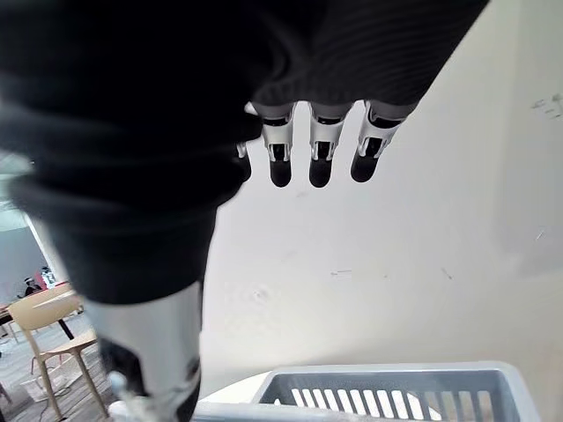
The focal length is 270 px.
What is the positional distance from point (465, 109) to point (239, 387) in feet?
2.24

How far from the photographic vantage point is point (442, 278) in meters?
0.49

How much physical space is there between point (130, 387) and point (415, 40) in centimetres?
11.0

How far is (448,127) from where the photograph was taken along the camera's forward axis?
455 millimetres

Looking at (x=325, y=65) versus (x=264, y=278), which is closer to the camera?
(x=325, y=65)

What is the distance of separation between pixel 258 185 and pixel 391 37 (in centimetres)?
48.5

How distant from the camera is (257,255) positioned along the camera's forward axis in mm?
566

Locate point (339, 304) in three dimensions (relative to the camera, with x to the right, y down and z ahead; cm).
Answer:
(11.9, 19.1, 54.1)

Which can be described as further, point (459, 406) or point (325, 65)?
point (459, 406)

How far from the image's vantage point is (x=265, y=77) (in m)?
0.07

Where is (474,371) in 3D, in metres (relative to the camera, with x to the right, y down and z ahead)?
(0.179, 0.149, 0.244)

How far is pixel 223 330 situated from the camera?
61.5 cm

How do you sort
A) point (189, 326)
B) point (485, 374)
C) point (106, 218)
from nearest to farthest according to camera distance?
point (106, 218) < point (189, 326) < point (485, 374)

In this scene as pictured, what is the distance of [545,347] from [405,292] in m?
0.25

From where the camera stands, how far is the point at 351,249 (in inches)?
20.47

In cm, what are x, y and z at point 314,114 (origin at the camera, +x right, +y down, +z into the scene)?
(1.6, -4.8, 13.4)

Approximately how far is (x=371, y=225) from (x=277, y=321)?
0.29m

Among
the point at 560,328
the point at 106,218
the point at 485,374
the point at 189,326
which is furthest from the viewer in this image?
the point at 560,328

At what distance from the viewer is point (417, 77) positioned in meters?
0.08

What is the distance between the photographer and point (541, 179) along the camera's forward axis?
0.43 meters

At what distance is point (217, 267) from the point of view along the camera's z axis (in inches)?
23.38

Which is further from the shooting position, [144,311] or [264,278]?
[264,278]

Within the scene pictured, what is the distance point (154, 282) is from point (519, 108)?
1.860 ft
